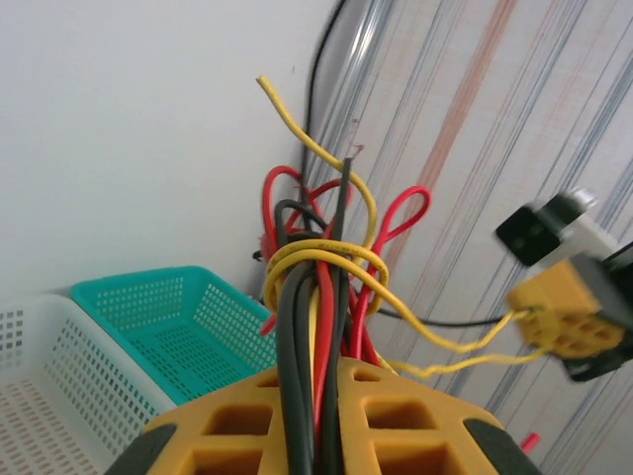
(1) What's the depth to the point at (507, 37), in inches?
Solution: roughly 27.2 in
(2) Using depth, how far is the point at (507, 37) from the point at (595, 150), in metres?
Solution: roughly 0.255 m
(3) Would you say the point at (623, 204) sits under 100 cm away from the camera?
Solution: yes
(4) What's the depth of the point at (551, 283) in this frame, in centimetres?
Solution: roughly 22.7 cm
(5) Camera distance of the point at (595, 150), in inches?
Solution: roughly 24.7 in
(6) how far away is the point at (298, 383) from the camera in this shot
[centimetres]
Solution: roughly 6.2 cm
